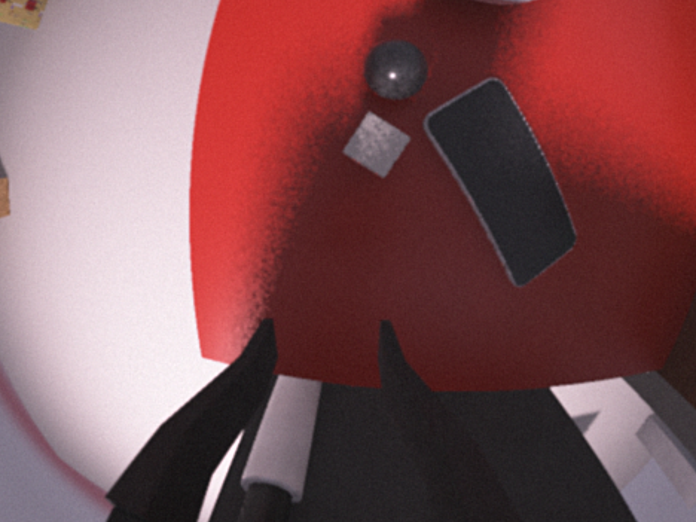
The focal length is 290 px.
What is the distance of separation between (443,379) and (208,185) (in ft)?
0.90

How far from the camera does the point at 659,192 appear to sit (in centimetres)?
18.3

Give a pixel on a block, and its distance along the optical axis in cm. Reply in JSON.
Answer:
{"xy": [377, 145], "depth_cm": 16.8}

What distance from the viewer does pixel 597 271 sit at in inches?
8.46

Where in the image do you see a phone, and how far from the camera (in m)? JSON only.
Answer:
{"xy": [503, 179], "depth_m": 0.190}

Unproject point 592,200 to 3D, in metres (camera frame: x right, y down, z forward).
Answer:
(0.223, -0.056, 0.195)

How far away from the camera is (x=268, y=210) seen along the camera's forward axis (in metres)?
0.21

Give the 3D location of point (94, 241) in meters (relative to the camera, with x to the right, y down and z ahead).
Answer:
(-1.253, -0.092, 1.051)

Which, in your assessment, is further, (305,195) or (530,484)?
(530,484)

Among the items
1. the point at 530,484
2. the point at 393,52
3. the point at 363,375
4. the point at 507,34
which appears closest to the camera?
the point at 393,52

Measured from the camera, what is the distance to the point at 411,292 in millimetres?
229

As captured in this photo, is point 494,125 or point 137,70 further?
point 137,70

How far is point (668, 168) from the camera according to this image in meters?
0.17

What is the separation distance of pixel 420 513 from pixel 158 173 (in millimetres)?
1290

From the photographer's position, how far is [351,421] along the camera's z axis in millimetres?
493

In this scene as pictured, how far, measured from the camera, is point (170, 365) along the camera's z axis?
4.037 ft

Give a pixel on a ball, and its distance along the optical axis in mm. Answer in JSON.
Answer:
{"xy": [394, 69], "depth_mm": 143}

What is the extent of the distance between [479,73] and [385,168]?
0.12 m

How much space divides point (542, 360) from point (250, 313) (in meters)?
0.30

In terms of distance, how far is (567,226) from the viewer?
197mm
